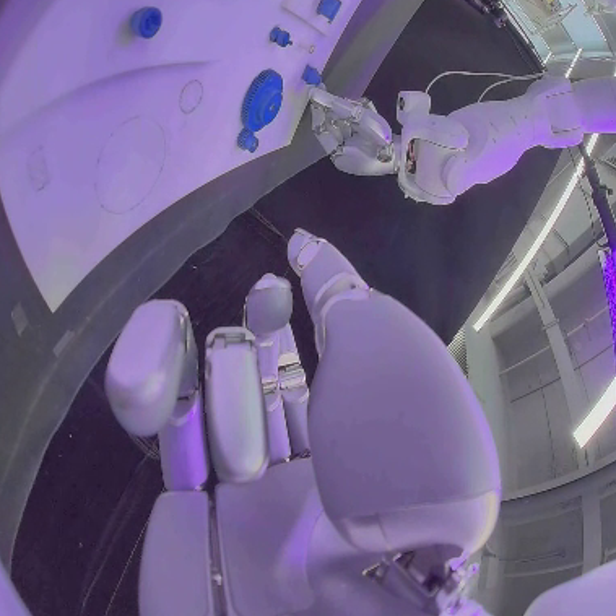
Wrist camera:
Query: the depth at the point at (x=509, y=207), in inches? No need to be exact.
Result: Approx. 32 inches
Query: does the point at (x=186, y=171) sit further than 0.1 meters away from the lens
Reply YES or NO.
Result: YES
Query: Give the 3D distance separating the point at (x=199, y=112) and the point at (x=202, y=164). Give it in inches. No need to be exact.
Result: Approx. 2 inches
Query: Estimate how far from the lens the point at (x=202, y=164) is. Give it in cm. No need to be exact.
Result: Approx. 20 centimeters
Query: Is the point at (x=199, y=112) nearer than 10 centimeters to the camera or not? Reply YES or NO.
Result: NO
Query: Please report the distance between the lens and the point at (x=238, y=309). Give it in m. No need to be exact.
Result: Approx. 0.77 meters
